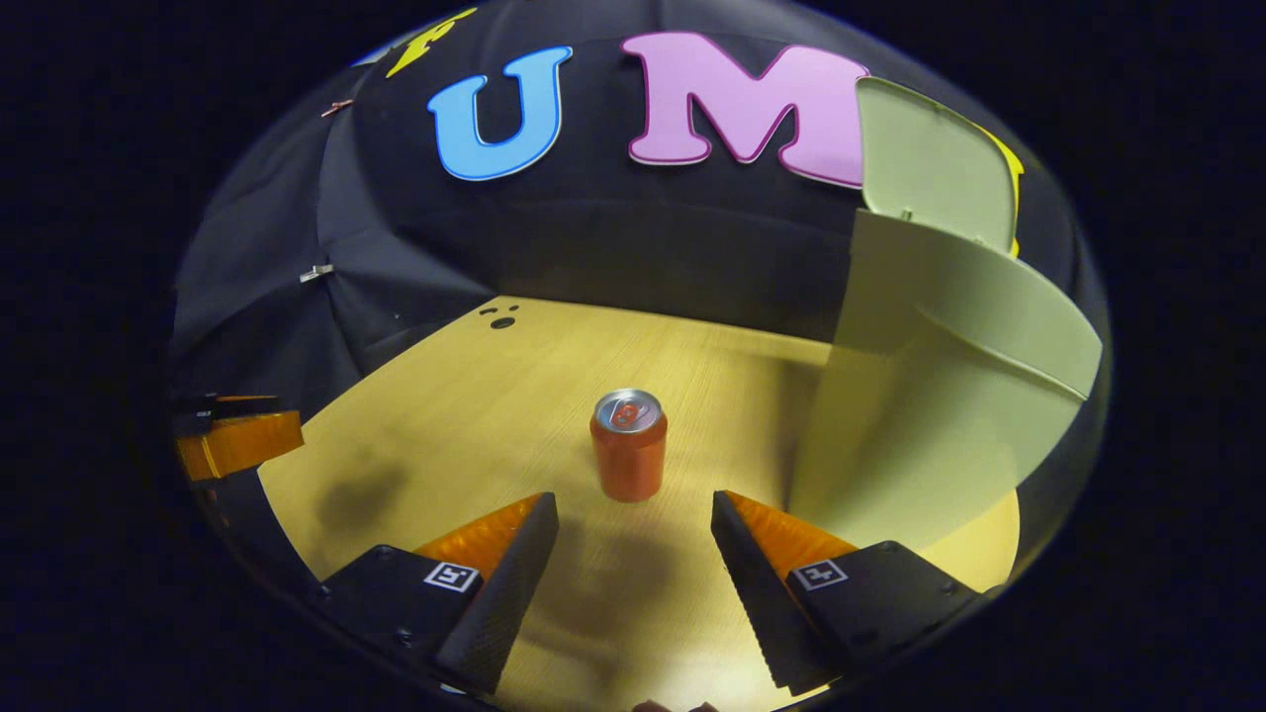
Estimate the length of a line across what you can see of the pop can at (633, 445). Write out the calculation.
True span ≈ 5.4 cm
Edges: (594, 445), (665, 445)
Apparent span = 665 - 594 = 71 px
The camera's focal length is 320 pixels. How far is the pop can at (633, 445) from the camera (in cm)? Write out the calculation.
Depth = focal length * true span / apparent span = 320 * 5.4 / 71 = 24.3 cm
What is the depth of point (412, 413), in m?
0.38
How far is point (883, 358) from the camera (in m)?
0.14
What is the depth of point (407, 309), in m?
0.69
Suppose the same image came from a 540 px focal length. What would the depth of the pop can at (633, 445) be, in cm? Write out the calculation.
Depth = focal length * true span / apparent span = 540 * 5.4 / 71 = 41.1 cm
